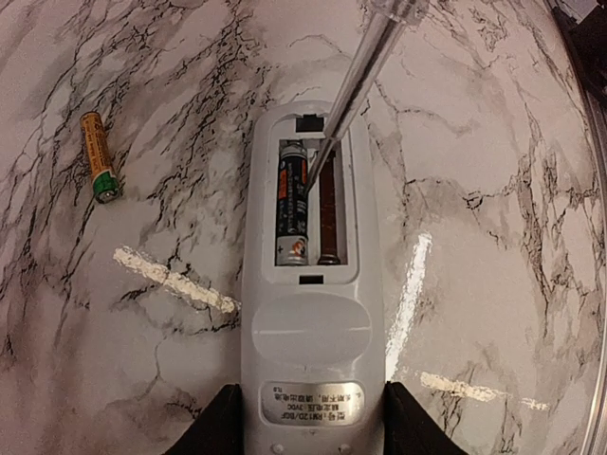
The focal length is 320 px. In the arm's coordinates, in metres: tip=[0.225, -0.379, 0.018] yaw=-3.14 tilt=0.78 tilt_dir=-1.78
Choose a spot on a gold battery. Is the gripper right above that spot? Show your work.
Gold battery: pixel (106, 189)
Where the gripper would land: (312, 400)
Gap right in the image ≈ -0.076 m
Gap up in the image ≈ 0.069 m
Image right, in the arm's axes = (cos(yaw), sin(yaw)) = (cos(-3.14), sin(-3.14)) = (-1.000, -0.002)
Image up, in the arm's axes = (-sin(yaw), cos(yaw)) = (0.002, -1.000)
Move = gap right × image right + gap up × image up = -0.076 × (-1.000, -0.002) + 0.069 × (0.002, -1.000) = (0.076, -0.069) m
New position = tip + move = (0.225, -0.379) + (0.076, -0.069) = (0.301, -0.448) m
Length of the move = √(0.076² + (-0.069)²) = 0.103 m
Lined up (within 0.02 m)? 0.103 ≥ 0.02, so no
